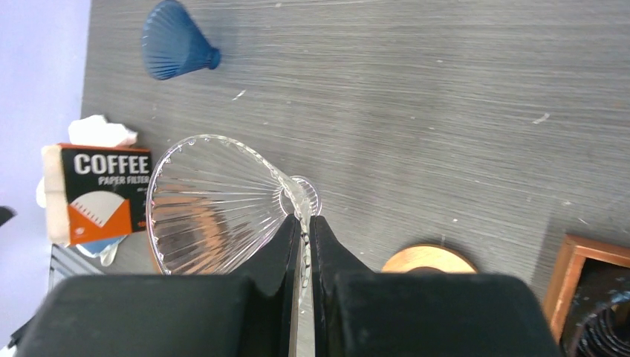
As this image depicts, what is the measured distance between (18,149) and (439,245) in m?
0.791

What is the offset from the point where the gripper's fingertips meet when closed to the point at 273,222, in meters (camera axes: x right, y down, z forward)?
(-0.021, 0.007, 0.050)

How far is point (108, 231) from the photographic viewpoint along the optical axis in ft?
1.524

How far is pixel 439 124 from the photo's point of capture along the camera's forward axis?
0.309 m

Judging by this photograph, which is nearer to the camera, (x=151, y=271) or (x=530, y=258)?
(x=530, y=258)

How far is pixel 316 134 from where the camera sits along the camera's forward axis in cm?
37.7

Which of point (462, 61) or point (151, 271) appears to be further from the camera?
point (151, 271)

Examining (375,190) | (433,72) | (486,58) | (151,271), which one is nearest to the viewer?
(486,58)

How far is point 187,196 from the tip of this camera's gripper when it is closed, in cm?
6.8

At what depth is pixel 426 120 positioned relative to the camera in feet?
1.033

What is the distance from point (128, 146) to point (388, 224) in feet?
1.463

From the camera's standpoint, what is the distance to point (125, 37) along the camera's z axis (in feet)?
1.859

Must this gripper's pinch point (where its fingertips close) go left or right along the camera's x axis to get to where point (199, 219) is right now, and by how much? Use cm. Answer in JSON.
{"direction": "left", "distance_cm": 5.9}

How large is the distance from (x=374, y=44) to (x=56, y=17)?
2.204 feet

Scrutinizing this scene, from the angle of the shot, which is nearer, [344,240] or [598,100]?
[598,100]

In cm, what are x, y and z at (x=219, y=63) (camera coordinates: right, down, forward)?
(-13.0, -16.8, 45.3)

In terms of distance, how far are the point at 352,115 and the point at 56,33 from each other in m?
0.668

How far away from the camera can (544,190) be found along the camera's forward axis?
268 mm

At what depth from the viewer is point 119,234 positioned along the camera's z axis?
0.479m

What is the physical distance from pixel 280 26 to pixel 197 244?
318mm

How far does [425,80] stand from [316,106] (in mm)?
123

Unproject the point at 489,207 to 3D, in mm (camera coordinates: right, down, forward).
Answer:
(161, 22, 290)

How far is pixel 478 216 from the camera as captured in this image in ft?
0.965

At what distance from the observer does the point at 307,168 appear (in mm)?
385

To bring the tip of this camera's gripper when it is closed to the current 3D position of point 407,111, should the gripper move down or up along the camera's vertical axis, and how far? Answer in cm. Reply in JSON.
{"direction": "up", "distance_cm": 8.9}

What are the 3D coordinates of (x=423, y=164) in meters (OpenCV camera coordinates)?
(0.111, -0.018, 0.317)

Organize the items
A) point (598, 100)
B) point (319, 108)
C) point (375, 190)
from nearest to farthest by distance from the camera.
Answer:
point (598, 100)
point (375, 190)
point (319, 108)
